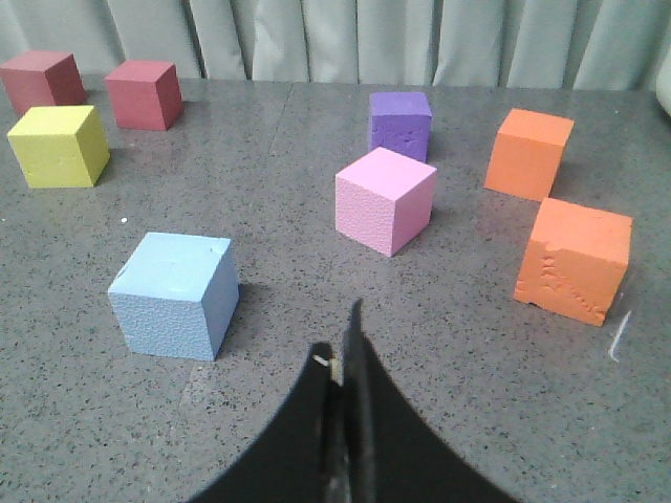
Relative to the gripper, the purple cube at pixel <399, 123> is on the right.
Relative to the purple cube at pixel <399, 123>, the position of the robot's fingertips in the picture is lower.
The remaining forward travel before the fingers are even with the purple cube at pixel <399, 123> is 0.429 m.
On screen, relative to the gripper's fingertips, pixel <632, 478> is lower.
